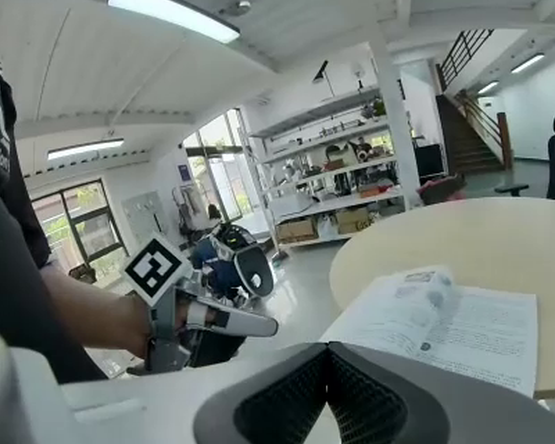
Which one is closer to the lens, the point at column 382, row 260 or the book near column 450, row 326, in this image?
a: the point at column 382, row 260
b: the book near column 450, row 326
b
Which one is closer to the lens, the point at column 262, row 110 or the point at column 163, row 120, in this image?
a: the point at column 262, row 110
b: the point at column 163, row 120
b
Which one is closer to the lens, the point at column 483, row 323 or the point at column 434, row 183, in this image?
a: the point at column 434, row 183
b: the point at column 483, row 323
b
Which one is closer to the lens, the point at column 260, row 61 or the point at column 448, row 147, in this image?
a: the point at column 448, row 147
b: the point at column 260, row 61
b
